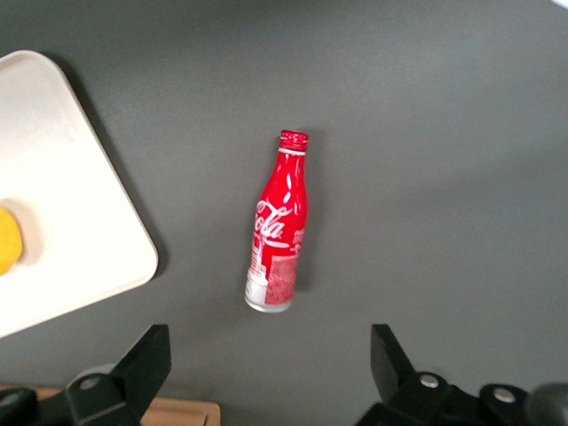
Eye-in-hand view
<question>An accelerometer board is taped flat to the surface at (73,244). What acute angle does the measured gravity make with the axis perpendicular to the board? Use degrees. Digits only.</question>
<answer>0</answer>
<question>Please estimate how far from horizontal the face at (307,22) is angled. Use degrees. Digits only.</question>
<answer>0</answer>
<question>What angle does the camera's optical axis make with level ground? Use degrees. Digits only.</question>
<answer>75</answer>
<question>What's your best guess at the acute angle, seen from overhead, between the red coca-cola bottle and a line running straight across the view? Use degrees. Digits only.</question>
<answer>82</answer>
